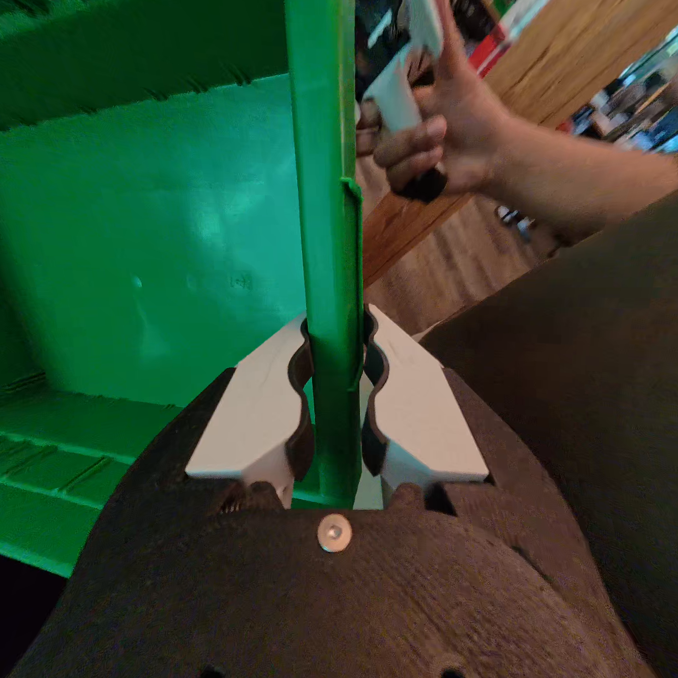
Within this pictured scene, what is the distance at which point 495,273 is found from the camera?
2470mm

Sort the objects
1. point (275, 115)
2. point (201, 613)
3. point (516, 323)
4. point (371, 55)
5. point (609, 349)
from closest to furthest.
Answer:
point (201, 613) → point (275, 115) → point (609, 349) → point (371, 55) → point (516, 323)

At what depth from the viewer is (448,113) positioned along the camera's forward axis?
24.5 cm

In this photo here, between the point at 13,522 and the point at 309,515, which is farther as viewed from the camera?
the point at 13,522

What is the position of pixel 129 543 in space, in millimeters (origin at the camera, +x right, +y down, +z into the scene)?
(-38, 37, 52)

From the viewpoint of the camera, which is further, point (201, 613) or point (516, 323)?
point (516, 323)

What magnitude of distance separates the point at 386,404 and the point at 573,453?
0.194m

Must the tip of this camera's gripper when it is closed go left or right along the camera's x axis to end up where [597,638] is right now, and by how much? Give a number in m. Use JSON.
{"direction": "right", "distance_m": 0.038}

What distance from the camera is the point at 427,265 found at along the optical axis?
2013 millimetres

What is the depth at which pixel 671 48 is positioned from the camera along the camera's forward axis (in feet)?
8.898

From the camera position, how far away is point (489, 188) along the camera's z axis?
294 millimetres

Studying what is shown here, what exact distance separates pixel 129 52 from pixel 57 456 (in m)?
0.223

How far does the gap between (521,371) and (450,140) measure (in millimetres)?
219

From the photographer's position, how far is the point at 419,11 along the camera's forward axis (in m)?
0.175

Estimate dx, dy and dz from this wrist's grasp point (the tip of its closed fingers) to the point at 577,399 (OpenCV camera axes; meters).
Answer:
(0.170, 0.058, 0.050)

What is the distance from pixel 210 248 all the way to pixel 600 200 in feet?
1.236

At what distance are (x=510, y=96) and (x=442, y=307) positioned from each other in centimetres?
130.9

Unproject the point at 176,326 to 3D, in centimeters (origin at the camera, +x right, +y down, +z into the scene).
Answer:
(-11.1, -0.8, 19.4)

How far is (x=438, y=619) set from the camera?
41 millimetres

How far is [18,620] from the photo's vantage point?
23.0 cm

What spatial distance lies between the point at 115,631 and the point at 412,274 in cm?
198.4

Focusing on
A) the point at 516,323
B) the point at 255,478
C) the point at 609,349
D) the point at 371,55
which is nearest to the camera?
the point at 255,478

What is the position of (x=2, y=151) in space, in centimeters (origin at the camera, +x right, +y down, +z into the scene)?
(-21.6, -12.0, 18.3)

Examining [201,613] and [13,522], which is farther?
[13,522]

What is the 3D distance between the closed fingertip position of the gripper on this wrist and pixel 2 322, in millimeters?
256

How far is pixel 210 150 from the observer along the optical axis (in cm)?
15.3

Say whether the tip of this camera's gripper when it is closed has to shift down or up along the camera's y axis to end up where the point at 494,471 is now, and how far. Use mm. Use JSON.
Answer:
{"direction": "down", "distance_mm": 44}
